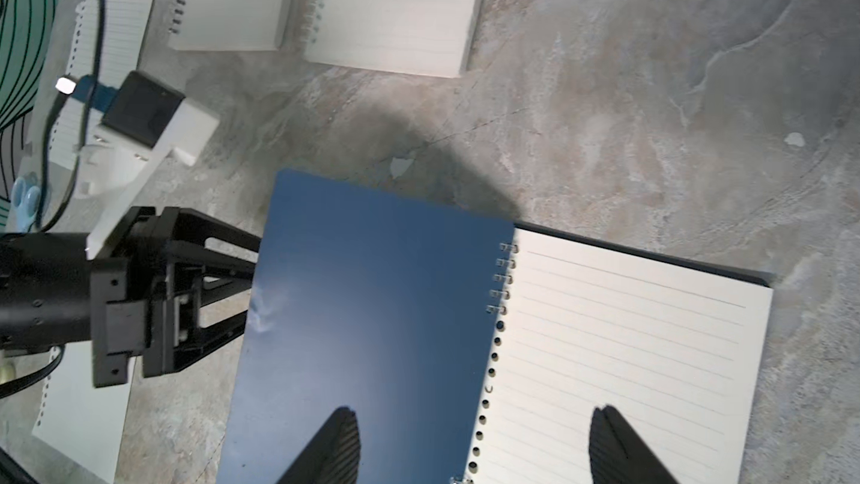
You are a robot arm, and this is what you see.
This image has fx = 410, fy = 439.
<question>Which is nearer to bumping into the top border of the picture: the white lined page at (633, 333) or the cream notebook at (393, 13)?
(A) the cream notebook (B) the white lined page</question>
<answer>A</answer>
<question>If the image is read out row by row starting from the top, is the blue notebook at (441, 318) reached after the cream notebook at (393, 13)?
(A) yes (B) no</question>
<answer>A</answer>
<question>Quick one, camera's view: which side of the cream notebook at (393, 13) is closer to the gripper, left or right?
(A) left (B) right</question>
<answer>B</answer>
